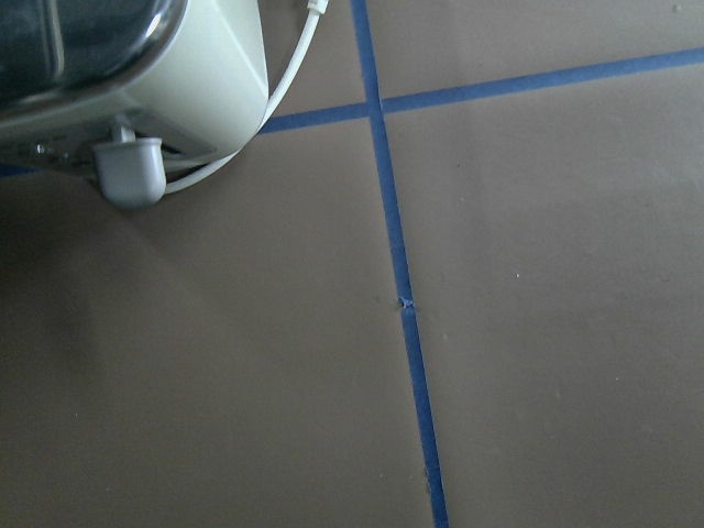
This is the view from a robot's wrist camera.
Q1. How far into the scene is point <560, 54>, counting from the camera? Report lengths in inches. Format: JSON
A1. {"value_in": 13.1}

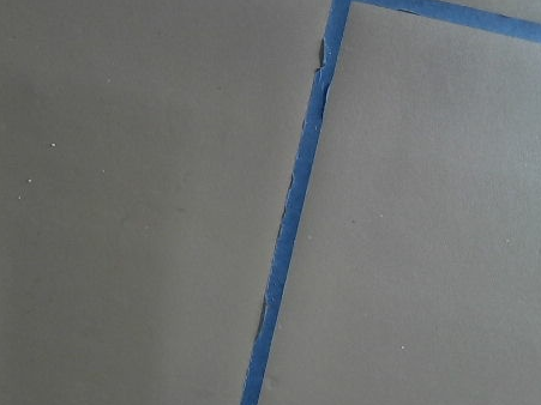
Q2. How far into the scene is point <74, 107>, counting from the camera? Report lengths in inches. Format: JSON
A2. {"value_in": 11.7}

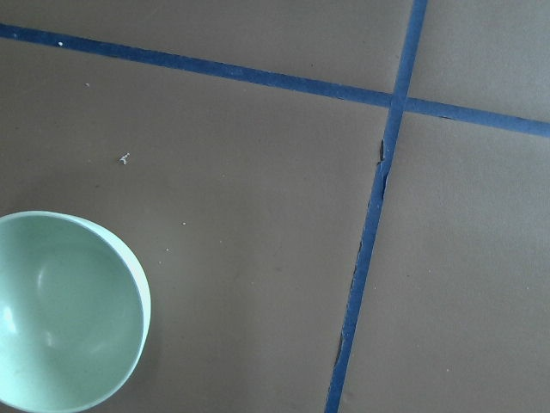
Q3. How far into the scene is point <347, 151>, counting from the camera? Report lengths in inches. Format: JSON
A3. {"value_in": 11.3}

